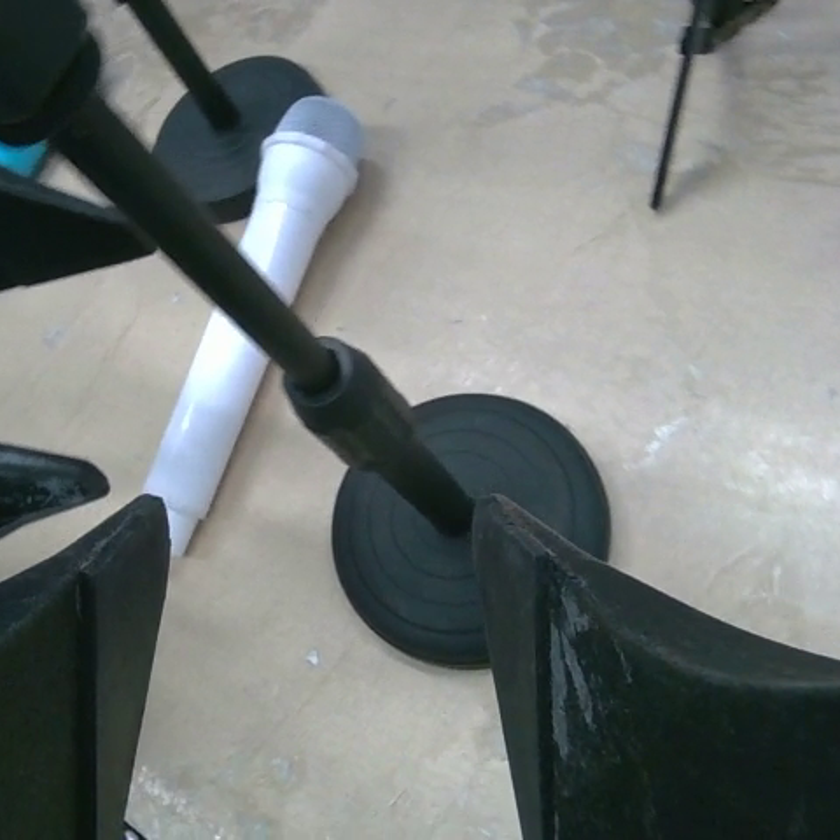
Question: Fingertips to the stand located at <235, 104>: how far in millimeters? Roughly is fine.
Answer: 346 mm.

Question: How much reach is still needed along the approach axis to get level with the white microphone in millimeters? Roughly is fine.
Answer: 246 mm.

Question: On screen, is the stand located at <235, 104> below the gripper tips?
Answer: No.

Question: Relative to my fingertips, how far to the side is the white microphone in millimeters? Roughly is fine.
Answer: 6 mm to the left.

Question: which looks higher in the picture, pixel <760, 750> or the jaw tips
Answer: The jaw tips.

